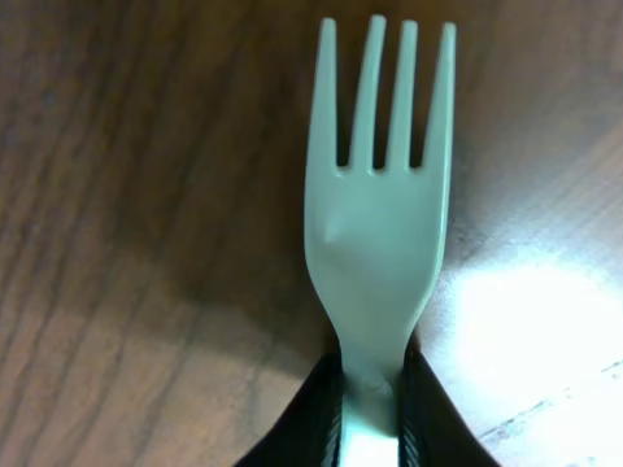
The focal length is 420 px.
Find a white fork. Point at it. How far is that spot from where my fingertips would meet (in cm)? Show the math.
Where the fingertips would meet: pixel (367, 386), depth ≈ 9.5 cm
White fork: pixel (377, 209), depth ≈ 7.6 cm
Forward = object depth − fingertip depth = 7.6 − 9.5 = -1.9 cm
Right of the fingertips ≈ 0.2 cm
Down from the fingertips ≈ -3.9 cm
Straight-line distance = √(forward² + right² + down²) = √((-1.9)² + 0.2² + (-3.9)²) = 4.3 cm
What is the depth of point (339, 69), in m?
0.069
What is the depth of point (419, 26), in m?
0.066
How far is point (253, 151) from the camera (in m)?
0.075
